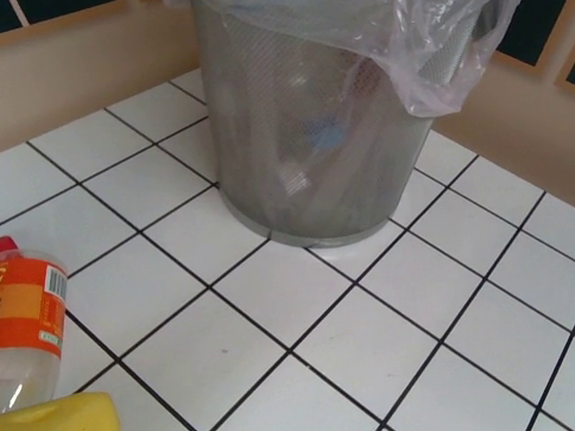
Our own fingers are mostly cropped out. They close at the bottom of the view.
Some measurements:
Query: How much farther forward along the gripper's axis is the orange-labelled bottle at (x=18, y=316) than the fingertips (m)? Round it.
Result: 0.21 metres
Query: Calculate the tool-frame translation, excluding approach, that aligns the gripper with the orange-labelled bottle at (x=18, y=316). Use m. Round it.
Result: Left 0.23 metres, down 0.12 metres
